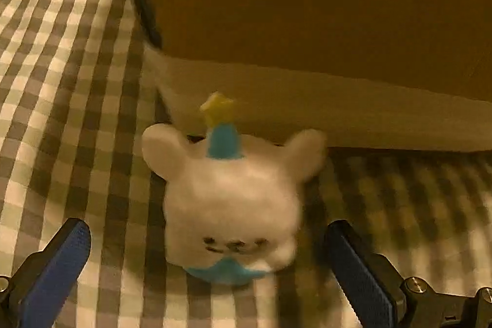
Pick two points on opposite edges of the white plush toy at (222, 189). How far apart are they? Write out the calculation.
Physical span ≈ 4.8 cm
Edges: (151, 168), (301, 214)
Span in pixels = sqrt((301 - 151)^2 + (214 - 168)^2) = 157 px
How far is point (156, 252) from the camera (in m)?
0.111
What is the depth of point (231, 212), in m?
0.078
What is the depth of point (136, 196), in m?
0.122
